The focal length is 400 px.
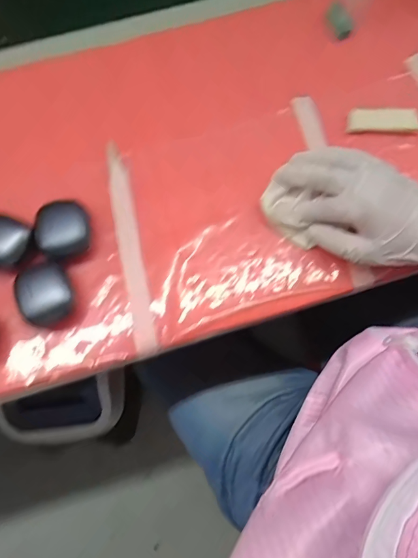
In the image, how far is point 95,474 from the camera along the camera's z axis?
98.9 cm

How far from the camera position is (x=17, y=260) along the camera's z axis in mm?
351

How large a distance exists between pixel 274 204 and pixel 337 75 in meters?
0.18

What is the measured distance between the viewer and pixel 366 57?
434 millimetres

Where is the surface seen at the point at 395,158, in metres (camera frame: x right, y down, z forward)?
(0.194, -0.125, 0.411)

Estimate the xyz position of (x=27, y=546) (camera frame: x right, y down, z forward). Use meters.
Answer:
(-0.389, 0.574, 0.848)

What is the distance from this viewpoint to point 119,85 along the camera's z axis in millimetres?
421

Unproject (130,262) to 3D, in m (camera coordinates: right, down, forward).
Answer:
(-0.074, -0.016, 0.373)

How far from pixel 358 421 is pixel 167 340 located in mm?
176

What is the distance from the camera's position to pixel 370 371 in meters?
0.27

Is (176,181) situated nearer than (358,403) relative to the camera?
No

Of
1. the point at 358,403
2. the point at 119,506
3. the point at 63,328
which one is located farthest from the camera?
the point at 119,506

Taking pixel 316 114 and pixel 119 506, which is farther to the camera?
pixel 119 506

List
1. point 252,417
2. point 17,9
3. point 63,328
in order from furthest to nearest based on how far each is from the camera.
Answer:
point 17,9, point 252,417, point 63,328

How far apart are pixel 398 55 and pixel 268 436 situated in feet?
1.50

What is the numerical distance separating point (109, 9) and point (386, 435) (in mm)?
731

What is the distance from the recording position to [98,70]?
42.2 centimetres

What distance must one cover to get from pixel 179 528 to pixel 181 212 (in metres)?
0.92

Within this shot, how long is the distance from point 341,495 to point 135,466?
945 millimetres

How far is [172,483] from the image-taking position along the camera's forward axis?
1.04 metres

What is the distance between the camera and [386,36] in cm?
43.4

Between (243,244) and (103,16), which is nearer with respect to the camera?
(243,244)

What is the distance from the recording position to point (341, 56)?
0.43 m
